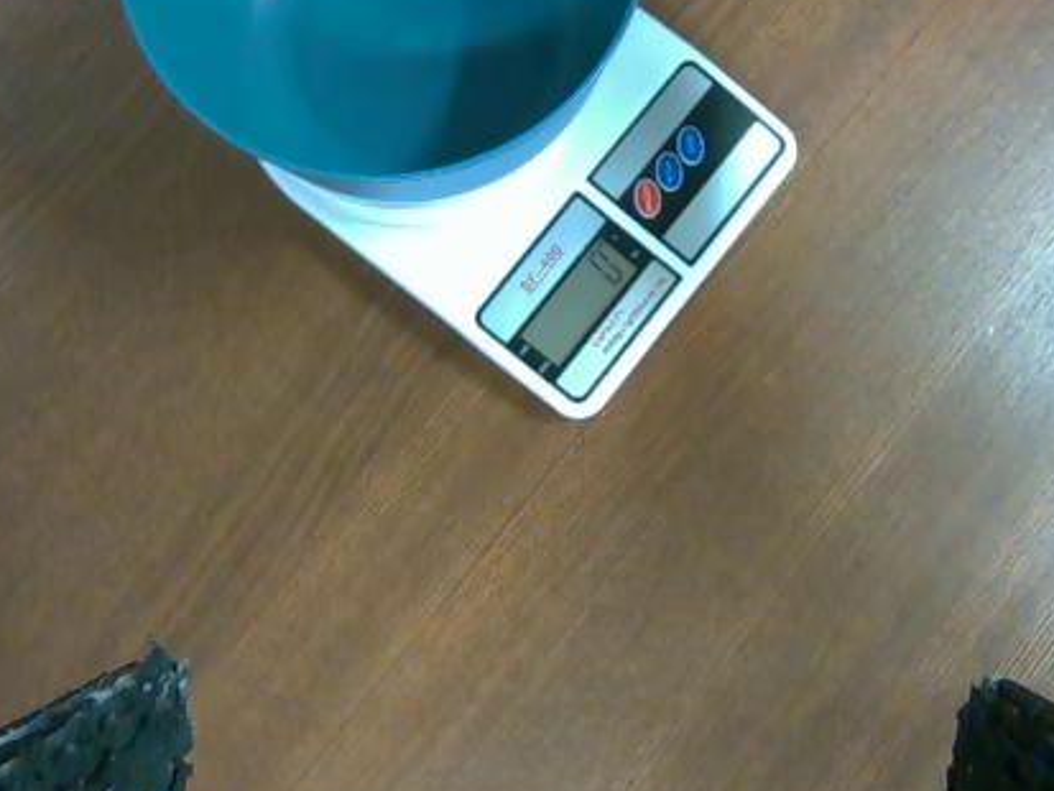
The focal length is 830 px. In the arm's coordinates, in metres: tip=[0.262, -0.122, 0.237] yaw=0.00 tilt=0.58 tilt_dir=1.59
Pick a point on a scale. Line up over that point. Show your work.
Scale: pixel (560, 258)
Spot straight below the gripper: (589, 581)
Gap right in the picture ≈ -0.013 m
Gap up in the picture ≈ 0.129 m
Picture right, in the arm's axes = (cos(yaw), sin(yaw)) = (cos(0.00), sin(0.00)) = (1.000, 0.000)
Picture up, in the arm's axes = (-sin(yaw), cos(yaw)) = (0.000, 1.000)
Move = gap right × picture right + gap up × picture up = -0.013 × (1.000, 0.000) + 0.129 × (0.000, 1.000) = (-0.013, 0.129) m
New position = tip + move = (0.262, -0.122) + (-0.013, 0.129) = (0.249, 0.007) m
Length of the move = √((-0.013)² + 0.129²) = 0.130 m
Lined up already (within 0.02 m)? 0.130 ≥ 0.02, so no
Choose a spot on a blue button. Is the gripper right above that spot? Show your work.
Blue button: pixel (690, 141)
Spot straight below the gripper: (589, 581)
Gap right in the picture ≈ 0.040 m
Gap up in the picture ≈ 0.180 m
Picture right, in the arm's axes = (cos(yaw), sin(yaw)) = (cos(0.00), sin(0.00)) = (1.000, 0.000)
Picture up, in the arm's axes = (-sin(yaw), cos(yaw)) = (0.000, 1.000)
Move = gap right × picture right + gap up × picture up = 0.040 × (1.000, 0.000) + 0.180 × (0.000, 1.000) = (0.040, 0.180) m
New position = tip + move = (0.262, -0.122) + (0.040, 0.180) = (0.302, 0.058) m
Length of the move = √(0.040² + 0.180²) = 0.184 m
Lined up (within 0.02 m)? 0.184 ≥ 0.02, so no
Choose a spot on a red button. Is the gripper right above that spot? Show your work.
Red button: pixel (649, 197)
Spot straight below the gripper: (589, 581)
Gap right in the picture ≈ 0.023 m
Gap up in the picture ≈ 0.155 m
Picture right, in the arm's axes = (cos(yaw), sin(yaw)) = (cos(0.00), sin(0.00)) = (1.000, 0.000)
Picture up, in the arm's axes = (-sin(yaw), cos(yaw)) = (0.000, 1.000)
Move = gap right × picture right + gap up × picture up = 0.023 × (1.000, 0.000) + 0.155 × (0.000, 1.000) = (0.023, 0.155) m
New position = tip + move = (0.262, -0.122) + (0.023, 0.155) = (0.285, 0.033) m
Length of the move = √(0.023² + 0.155²) = 0.157 m
Lined up (within 0.02 m)? 0.157 ≥ 0.02, so no
